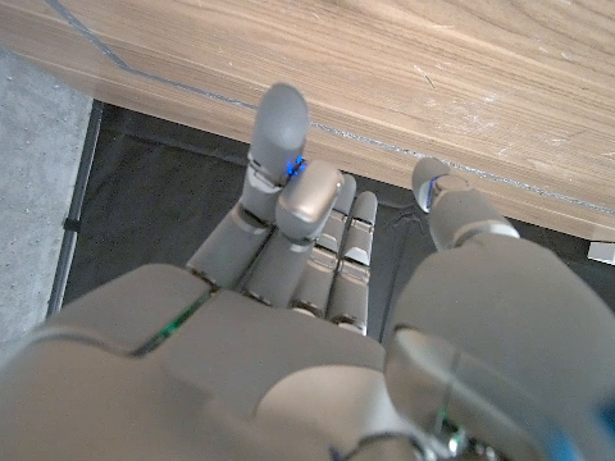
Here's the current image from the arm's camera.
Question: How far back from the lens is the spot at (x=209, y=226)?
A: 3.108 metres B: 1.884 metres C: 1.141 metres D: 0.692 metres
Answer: D

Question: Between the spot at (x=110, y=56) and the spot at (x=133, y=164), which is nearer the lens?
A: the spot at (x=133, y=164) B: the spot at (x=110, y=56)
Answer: B

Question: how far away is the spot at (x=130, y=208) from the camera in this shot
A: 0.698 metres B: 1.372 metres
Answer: A

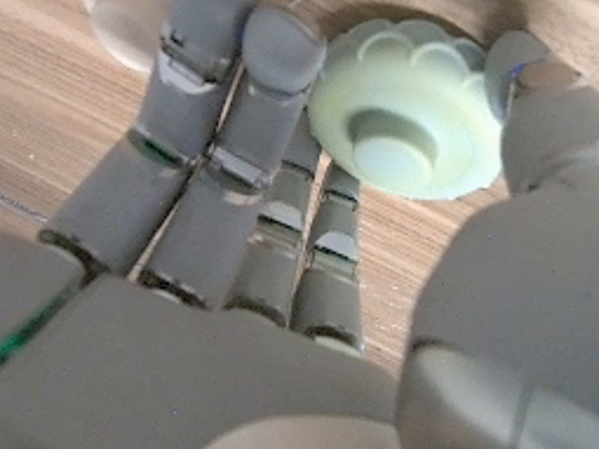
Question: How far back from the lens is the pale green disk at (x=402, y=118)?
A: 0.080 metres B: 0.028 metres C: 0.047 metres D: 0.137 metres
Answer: D

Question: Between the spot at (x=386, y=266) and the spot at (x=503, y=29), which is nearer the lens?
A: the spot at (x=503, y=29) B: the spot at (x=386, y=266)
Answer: A

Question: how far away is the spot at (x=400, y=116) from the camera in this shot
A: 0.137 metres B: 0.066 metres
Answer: A

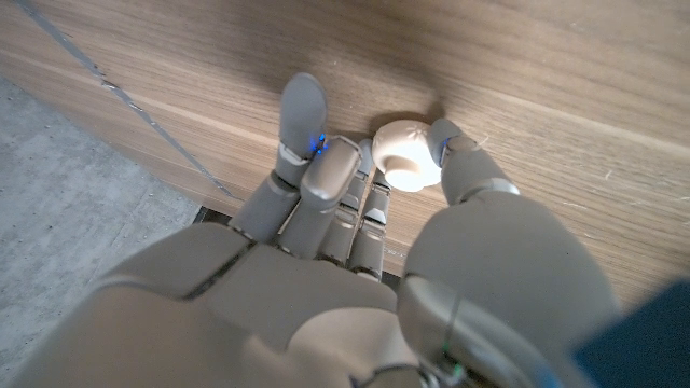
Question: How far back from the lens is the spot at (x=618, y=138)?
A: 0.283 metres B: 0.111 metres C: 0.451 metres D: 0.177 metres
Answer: B

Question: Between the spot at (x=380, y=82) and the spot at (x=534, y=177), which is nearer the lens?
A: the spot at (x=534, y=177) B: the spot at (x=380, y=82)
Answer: B

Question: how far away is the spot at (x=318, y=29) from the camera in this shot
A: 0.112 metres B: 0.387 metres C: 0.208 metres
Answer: A

